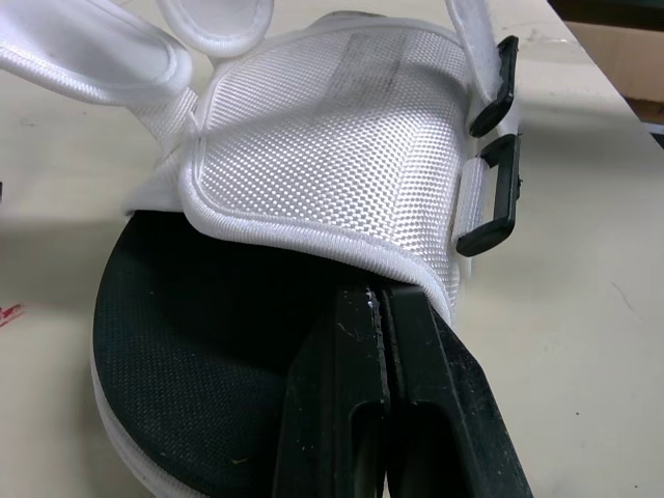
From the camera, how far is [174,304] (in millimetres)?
106

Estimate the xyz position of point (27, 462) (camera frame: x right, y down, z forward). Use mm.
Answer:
(-70, 48, 91)

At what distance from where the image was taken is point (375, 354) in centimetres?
6.2

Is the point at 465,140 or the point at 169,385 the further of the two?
the point at 465,140

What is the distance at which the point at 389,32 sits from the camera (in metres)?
0.13

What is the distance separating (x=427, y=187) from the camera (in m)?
0.10

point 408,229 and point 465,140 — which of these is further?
point 465,140

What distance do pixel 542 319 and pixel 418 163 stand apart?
0.07 metres

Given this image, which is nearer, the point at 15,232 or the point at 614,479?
the point at 614,479

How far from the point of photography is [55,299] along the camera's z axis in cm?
12.5

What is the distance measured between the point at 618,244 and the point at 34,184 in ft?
0.78

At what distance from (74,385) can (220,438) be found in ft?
0.16

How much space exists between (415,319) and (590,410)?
0.08m

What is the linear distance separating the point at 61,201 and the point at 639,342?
211 mm

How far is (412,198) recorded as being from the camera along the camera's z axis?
93mm

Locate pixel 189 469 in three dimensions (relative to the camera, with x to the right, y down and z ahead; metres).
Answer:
(-0.028, 0.043, 0.079)

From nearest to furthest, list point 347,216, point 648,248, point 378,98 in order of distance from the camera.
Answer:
point 347,216 < point 378,98 < point 648,248

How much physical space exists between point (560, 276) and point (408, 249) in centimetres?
9.4

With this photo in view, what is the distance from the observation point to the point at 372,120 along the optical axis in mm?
103

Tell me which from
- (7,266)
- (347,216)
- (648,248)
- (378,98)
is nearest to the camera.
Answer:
(347,216)

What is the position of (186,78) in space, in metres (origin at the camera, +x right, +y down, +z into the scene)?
(-0.045, -0.052, 0.123)

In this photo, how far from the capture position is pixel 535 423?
0.11 meters

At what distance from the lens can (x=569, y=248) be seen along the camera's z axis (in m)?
0.16
